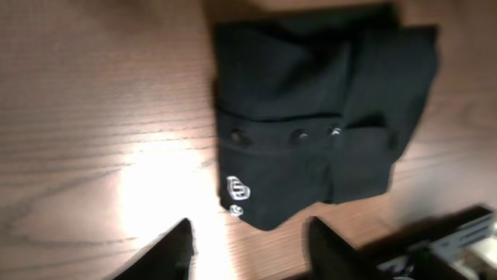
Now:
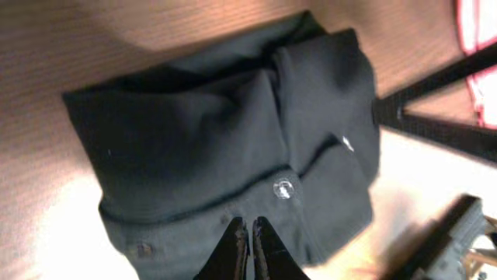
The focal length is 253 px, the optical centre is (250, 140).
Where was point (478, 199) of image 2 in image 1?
[492, 212]
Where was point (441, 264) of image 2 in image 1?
[444, 242]
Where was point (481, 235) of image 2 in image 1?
[484, 239]
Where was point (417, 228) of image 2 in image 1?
[435, 211]
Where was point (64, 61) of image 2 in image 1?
out of view
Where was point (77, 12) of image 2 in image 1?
out of view
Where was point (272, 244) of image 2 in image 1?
on the gripper
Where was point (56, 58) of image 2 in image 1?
out of view
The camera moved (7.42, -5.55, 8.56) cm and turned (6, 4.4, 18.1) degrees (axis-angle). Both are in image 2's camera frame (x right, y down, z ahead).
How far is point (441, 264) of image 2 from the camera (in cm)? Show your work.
In image 1: (444, 242)
Lens distortion: small
Corrected for the turn = (444, 242) rotated by (-6, -4.4, -18.1) degrees = (446, 204)
Parallax in y = 204 - 264 = -60 px
Pixels from centre = 204 - 140 = 64 px
Depth = (focal length × move down - pixels from centre × move ahead) / parallax = (253 × (-5.55) - 64 × 8.56) / (-60) = (-1404.15 - 547.84) / (-60) = -1951.99 / (-60) = 32.5 cm
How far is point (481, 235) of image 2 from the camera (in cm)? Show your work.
In image 1: (484, 239)
Lens distortion: small
Corrected for the turn = (484, 239) rotated by (-6, -4.4, -18.1) degrees = (479, 189)
Parallax in y = 189 - 235 = -46 px
Pixels from centre = 189 - 140 = 49 px
Depth = (focal length × move down - pixels from centre × move ahead) / parallax = (253 × (-5.55) - 49 × 8.56) / (-46) = (-1404.15 - 419.44) / (-46) = -1823.59 / (-46) = 39.6 cm
